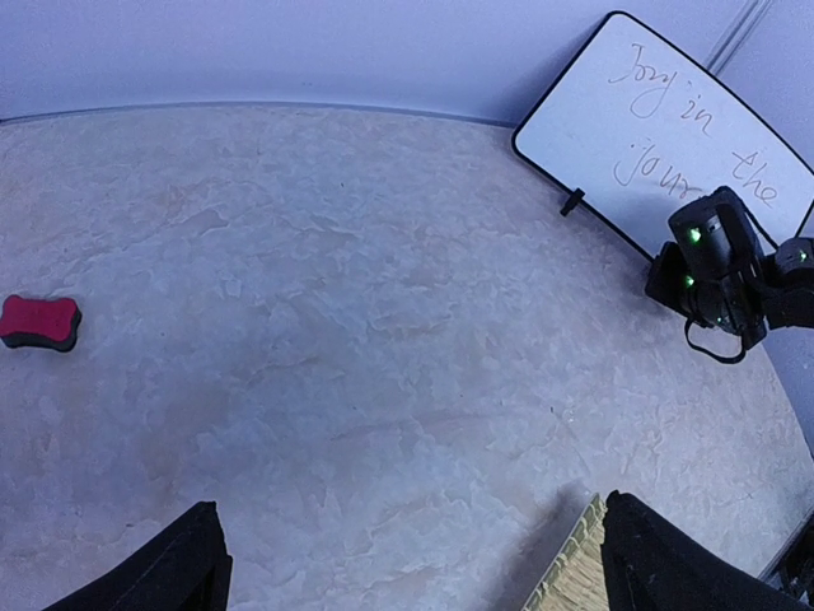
Please say if the chunky red-and-black eraser block is on the left or right of the tool.
a: left
b: right

a

How far forward is the chunky red-and-black eraser block, measured from the fingertips along where the gripper points?
a: 6.4 inches
b: 3.9 inches

a

